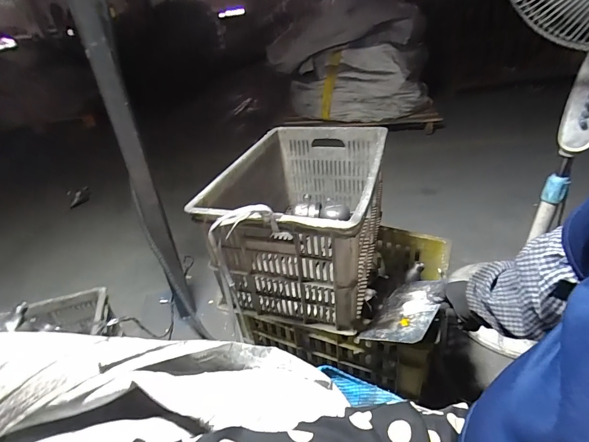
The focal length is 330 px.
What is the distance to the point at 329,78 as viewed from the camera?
7.831ft

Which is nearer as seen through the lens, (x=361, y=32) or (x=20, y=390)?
(x=20, y=390)

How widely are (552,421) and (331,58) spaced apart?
250.9 cm

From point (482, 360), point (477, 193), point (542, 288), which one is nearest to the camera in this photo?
point (542, 288)

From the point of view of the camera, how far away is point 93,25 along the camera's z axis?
66.1 cm

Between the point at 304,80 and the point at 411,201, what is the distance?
1.46 metres

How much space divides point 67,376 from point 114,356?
0.06 metres

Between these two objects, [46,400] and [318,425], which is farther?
[46,400]

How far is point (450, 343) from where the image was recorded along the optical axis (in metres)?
0.99

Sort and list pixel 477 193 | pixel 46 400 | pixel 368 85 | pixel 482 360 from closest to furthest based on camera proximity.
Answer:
pixel 46 400
pixel 482 360
pixel 477 193
pixel 368 85

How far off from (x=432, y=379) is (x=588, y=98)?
30.80 inches

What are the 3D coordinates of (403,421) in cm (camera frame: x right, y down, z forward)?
(11.8, 21.7, 36.2)

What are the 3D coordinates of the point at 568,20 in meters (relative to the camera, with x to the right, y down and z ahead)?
(0.481, -0.352, 0.588)

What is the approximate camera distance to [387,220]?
1.69m

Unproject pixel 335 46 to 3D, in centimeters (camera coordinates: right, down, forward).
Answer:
(29.6, -125.9, 241.5)

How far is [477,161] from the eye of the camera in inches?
79.73

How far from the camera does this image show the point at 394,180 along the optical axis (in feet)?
5.90

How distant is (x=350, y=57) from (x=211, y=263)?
2056 millimetres

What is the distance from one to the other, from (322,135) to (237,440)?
2.573ft

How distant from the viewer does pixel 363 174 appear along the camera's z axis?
94.5 cm

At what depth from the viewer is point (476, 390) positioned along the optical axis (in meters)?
0.89

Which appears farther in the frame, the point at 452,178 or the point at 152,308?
the point at 452,178

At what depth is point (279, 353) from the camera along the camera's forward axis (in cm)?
49.3
